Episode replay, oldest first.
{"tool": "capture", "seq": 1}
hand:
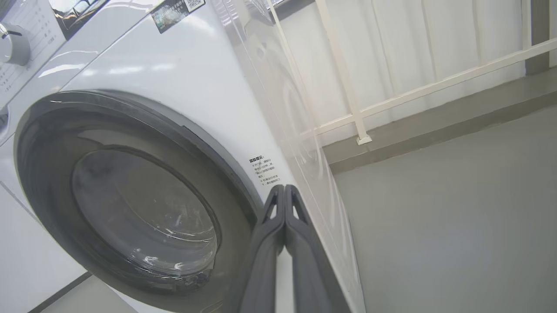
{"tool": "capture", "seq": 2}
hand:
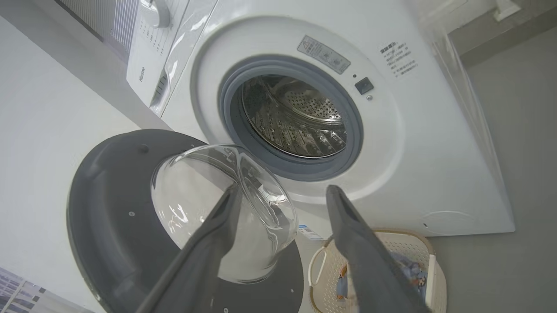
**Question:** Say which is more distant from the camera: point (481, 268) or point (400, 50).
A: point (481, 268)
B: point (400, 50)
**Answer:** A

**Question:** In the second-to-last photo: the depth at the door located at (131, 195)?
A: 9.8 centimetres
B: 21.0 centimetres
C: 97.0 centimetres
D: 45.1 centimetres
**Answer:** D

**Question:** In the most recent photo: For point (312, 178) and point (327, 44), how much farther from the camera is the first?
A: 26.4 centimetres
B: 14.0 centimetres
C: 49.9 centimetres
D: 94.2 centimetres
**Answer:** A

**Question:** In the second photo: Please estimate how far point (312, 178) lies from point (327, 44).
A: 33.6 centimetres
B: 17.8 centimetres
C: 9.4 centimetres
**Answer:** A

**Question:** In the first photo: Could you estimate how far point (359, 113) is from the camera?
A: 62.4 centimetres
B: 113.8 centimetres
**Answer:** B

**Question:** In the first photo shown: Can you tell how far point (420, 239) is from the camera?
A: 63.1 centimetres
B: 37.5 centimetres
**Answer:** A

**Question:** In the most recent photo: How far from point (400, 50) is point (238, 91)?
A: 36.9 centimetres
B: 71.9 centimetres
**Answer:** A

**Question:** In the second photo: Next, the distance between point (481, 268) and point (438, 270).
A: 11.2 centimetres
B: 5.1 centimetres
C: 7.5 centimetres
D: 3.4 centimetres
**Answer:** A

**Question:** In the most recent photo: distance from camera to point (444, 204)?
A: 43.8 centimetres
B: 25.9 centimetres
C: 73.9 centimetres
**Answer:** A

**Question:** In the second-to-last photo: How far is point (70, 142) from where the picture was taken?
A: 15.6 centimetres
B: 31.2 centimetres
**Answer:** B

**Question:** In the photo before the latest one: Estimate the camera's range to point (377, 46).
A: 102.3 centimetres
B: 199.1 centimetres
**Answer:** A

